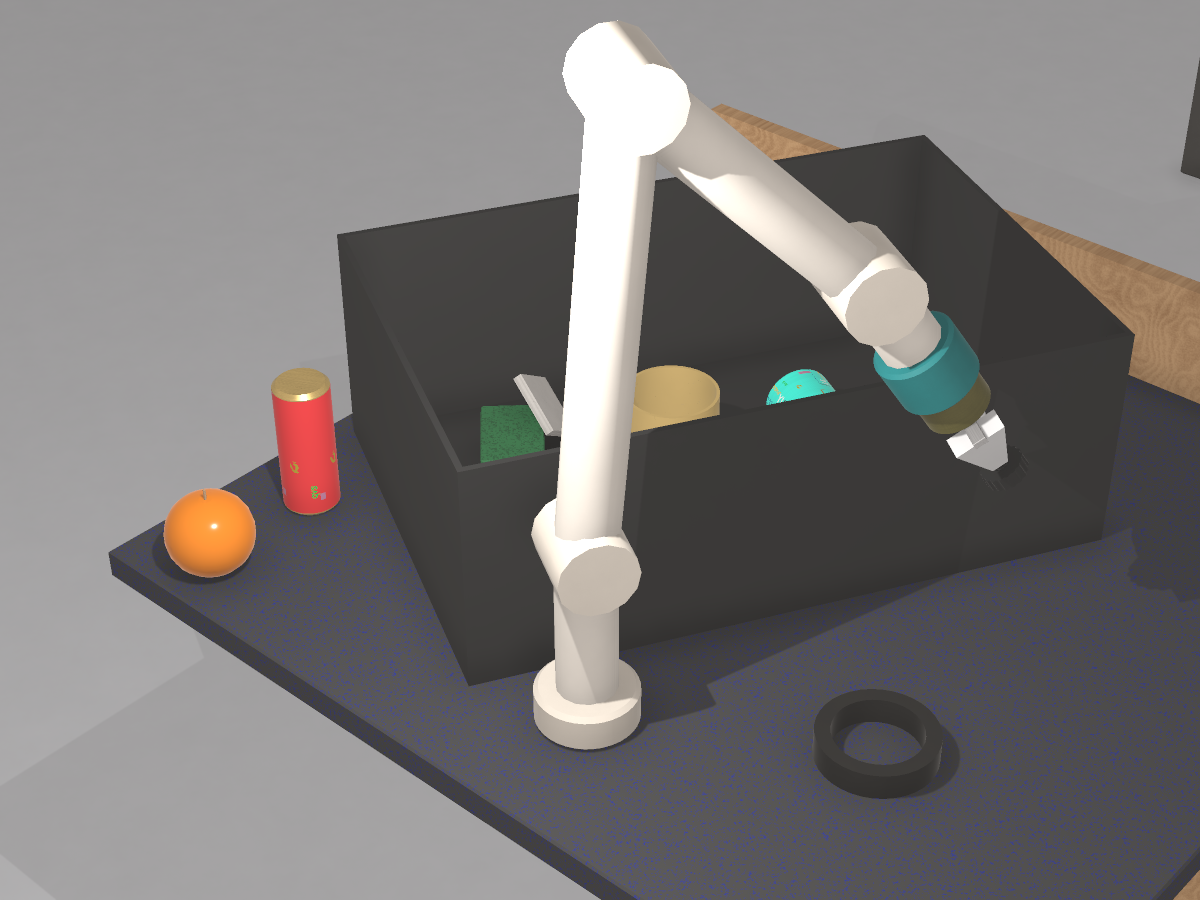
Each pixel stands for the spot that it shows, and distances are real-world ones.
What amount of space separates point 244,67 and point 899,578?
9.654 feet

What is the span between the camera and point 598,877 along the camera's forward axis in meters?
1.604

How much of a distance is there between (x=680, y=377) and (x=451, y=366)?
0.241 metres

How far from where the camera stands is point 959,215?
2066mm

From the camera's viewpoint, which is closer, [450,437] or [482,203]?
[450,437]

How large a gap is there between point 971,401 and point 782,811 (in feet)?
1.152

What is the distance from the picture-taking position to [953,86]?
4.387 m

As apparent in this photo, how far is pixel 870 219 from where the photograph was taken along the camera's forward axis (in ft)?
7.040

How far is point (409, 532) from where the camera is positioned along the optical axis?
1.899 meters

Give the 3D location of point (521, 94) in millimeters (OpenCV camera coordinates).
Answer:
(-161, -731, 4365)

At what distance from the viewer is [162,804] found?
8.810ft

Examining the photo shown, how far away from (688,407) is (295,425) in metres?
0.367

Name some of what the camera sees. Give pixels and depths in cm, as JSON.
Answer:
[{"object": "can", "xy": [306, 441], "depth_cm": 191.8}]

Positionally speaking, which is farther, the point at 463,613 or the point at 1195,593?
the point at 1195,593

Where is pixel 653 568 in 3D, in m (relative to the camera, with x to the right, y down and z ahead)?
(0.045, 0.099, 1.771)

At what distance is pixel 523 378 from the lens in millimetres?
2011

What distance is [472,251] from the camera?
200.9 cm

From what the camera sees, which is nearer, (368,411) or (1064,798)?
(1064,798)
